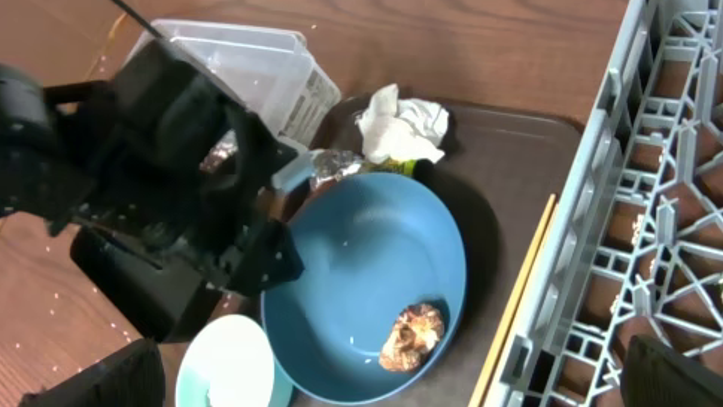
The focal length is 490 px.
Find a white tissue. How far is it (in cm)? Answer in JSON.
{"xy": [403, 127], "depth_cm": 48.6}
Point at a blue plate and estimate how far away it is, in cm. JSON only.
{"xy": [376, 234], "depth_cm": 47.5}
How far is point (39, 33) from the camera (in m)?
0.852
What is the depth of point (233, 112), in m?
0.316
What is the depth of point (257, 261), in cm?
38.0
